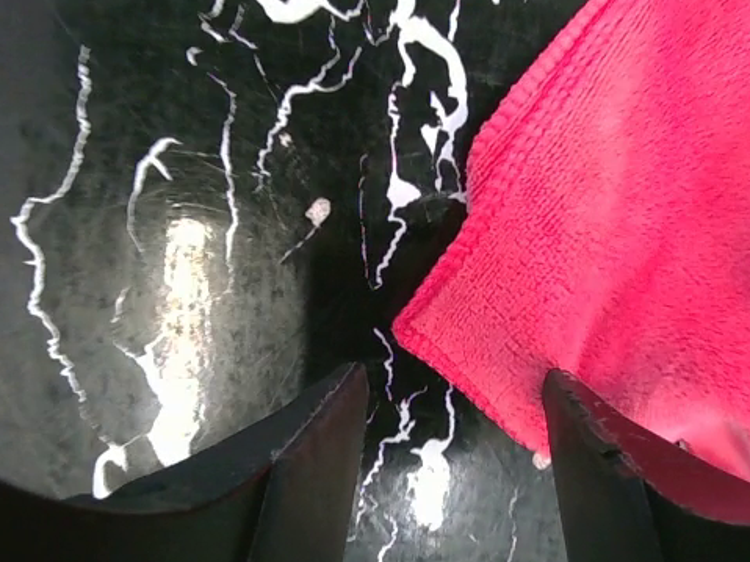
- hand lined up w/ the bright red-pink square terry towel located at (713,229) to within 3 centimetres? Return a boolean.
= false
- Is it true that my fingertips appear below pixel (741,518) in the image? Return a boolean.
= false
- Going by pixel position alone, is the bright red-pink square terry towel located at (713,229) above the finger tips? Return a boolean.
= true
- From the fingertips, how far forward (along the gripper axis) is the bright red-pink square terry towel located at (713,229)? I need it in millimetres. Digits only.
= 34
